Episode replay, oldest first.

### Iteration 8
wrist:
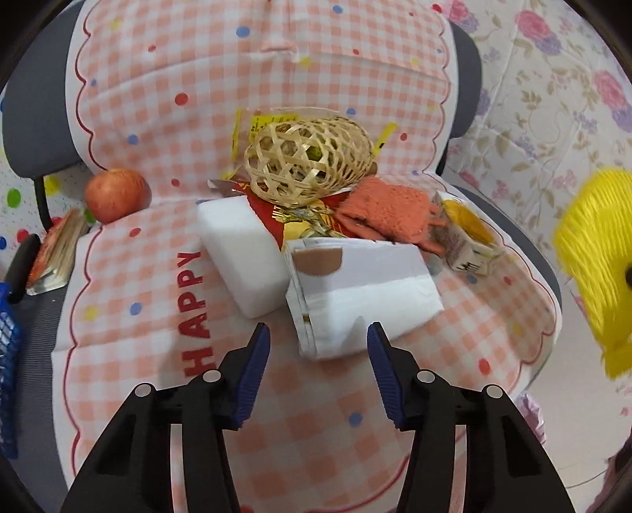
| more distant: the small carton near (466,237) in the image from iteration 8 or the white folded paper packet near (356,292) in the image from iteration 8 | The small carton. |

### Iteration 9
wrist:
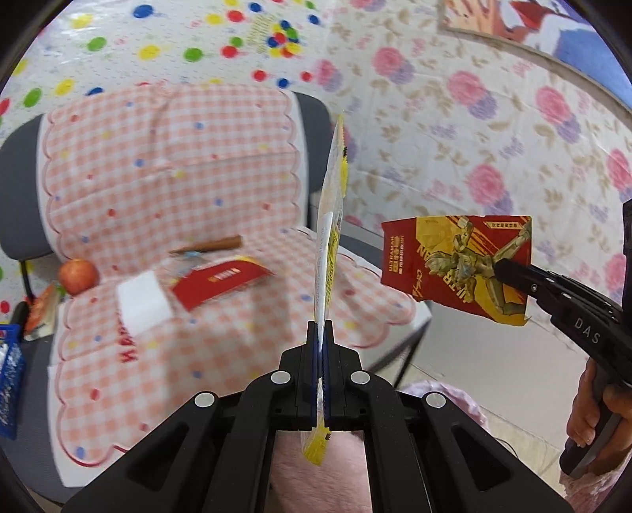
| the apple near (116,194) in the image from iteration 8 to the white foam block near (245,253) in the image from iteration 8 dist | 8.0 inches. |
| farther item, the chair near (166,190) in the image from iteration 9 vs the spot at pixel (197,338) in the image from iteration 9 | The chair near (166,190) in the image from iteration 9. |
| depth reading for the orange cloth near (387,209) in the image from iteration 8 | 7.7 inches. |
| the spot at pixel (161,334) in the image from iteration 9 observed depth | 9.7 inches. |
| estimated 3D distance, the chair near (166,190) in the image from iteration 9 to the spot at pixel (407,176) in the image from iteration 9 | 24.3 inches. |
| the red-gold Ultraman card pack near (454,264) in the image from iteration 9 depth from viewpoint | 7.5 inches. |
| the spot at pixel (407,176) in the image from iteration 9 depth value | 25.3 inches. |
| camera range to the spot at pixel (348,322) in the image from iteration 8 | 5.2 inches. |
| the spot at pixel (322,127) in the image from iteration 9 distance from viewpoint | 21.0 inches. |
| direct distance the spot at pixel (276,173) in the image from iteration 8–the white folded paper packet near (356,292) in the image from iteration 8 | 4.0 inches. |
